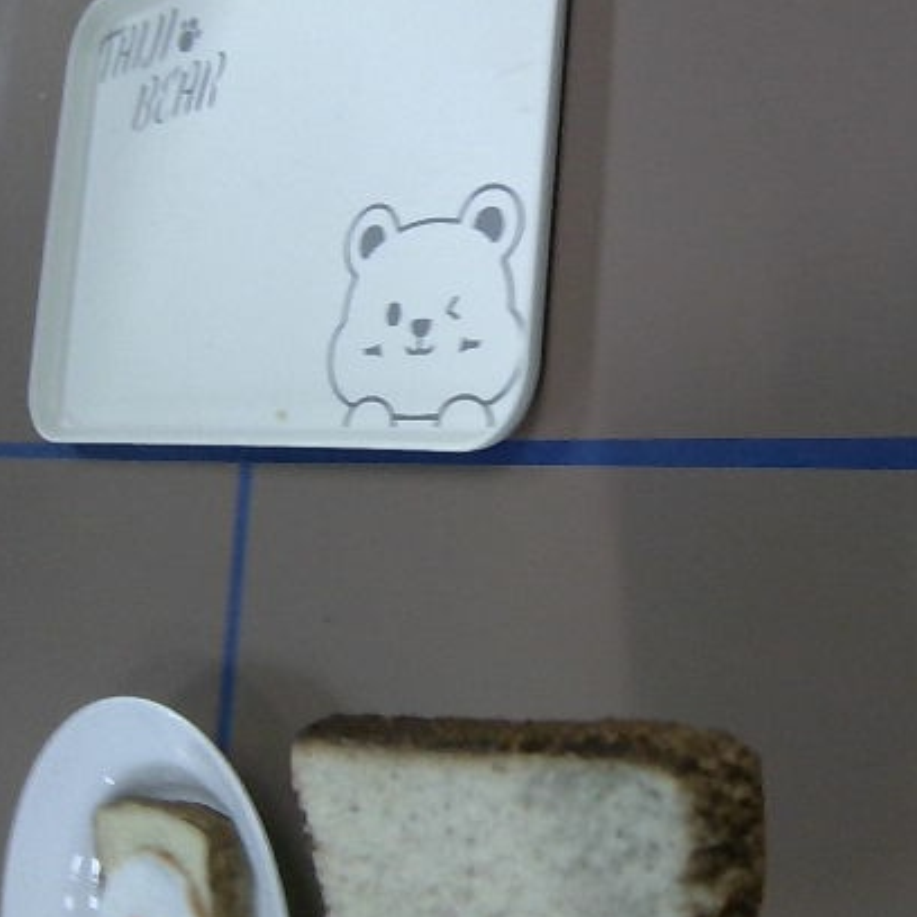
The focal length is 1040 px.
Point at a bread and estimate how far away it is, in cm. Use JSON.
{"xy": [488, 848], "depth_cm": 16.2}
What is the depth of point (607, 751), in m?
0.16
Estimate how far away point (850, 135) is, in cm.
34.8
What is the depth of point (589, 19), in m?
0.42
